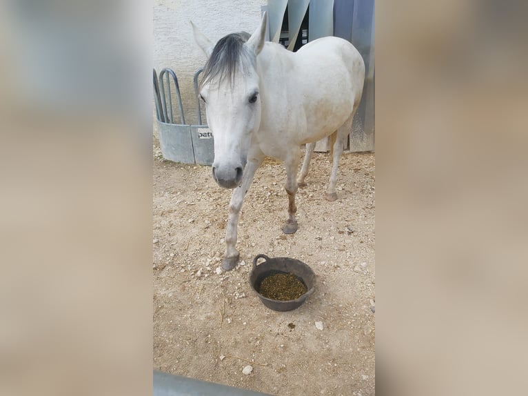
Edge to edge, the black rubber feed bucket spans 0.37 meters.
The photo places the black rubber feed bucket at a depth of 2.09 meters.
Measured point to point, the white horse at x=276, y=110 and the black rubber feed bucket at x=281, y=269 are 0.90 meters apart.
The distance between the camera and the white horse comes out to 1.95 meters.
